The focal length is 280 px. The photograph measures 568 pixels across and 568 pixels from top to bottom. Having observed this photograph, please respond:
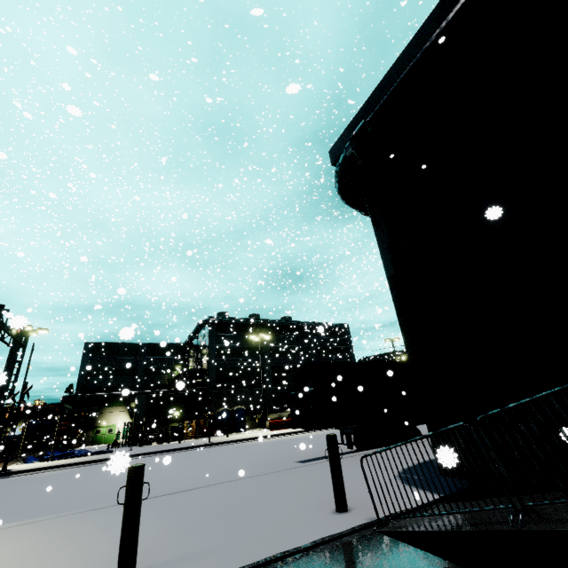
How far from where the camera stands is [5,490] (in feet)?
40.0

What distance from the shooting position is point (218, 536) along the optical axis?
4.31 meters

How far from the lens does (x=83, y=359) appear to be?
146ft

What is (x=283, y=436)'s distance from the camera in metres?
24.2

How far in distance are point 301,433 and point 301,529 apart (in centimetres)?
2282

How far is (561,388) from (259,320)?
3990 centimetres

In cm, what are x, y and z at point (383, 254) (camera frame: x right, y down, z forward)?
(301, -90, 855)

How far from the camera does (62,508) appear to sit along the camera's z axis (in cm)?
811

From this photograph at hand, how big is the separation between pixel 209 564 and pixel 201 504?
3.02m

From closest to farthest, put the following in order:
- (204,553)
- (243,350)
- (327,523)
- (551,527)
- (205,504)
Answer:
1. (551,527)
2. (204,553)
3. (327,523)
4. (205,504)
5. (243,350)

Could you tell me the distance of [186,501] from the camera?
6438mm

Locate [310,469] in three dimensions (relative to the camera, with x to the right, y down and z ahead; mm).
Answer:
(791, 5589, 8578)

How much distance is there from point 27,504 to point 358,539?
11.2 meters

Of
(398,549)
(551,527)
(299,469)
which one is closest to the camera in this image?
(551,527)

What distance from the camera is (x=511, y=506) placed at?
2.93m

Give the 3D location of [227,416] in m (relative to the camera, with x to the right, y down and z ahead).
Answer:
(-6.78, 15.97, 34.19)

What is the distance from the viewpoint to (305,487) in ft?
21.5

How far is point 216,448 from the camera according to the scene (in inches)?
799

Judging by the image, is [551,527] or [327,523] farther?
[327,523]

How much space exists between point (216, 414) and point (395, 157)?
34455 millimetres

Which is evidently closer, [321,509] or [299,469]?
[321,509]

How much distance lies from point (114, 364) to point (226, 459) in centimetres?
4063
